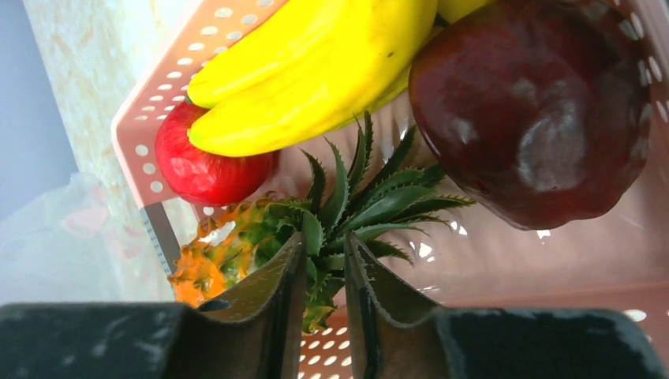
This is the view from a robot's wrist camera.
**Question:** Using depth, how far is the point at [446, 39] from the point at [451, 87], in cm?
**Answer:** 1.7 centimetres.

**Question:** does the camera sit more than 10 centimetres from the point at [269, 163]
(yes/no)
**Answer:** Yes.

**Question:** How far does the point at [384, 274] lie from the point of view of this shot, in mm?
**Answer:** 97 millimetres.

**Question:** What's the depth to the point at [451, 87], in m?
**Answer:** 0.116 metres.

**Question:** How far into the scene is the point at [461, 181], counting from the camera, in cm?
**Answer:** 13.1 centimetres.

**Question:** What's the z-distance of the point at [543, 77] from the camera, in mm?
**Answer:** 99 millimetres.

